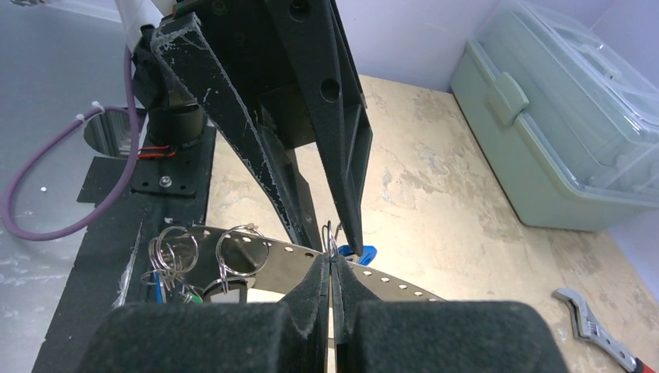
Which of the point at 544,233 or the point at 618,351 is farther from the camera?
the point at 544,233

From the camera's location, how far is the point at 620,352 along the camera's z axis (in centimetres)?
44.5

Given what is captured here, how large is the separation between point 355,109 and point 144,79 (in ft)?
0.882

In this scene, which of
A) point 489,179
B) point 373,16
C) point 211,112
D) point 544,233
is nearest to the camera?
point 211,112

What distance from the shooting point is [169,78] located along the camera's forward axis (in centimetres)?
34.0

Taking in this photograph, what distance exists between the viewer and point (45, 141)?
0.385 metres

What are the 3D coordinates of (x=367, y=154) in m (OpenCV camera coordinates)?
(0.018, -0.021, 0.195)

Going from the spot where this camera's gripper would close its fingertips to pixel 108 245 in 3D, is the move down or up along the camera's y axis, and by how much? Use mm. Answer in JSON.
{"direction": "down", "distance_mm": 29}

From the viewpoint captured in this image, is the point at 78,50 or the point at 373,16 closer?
the point at 78,50

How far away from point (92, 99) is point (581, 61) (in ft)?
2.299

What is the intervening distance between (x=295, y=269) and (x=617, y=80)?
613 millimetres

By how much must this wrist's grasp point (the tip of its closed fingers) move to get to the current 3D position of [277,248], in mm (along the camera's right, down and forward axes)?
(-26, 1, 13)

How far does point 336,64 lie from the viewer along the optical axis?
0.135 metres

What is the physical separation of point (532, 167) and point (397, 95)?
0.298 meters

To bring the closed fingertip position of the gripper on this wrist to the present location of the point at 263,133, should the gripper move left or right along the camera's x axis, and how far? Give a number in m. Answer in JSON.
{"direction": "left", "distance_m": 0.031}

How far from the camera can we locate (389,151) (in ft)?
1.889

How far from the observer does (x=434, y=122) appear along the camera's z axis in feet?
2.218

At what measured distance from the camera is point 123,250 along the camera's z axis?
337 millimetres

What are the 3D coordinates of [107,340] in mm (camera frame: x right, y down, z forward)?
(-22, 14, 32)

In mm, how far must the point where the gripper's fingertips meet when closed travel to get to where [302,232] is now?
22

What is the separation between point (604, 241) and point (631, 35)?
0.407 m

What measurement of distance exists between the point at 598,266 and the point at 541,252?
0.115m

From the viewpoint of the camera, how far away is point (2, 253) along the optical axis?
303 millimetres

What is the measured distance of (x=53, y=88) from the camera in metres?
0.435

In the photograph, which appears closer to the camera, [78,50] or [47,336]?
[47,336]

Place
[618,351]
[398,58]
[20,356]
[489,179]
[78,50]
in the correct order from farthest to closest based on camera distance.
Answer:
[398,58]
[489,179]
[78,50]
[618,351]
[20,356]

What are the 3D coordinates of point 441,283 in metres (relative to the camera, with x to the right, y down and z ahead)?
(0.138, 0.120, 0.438)
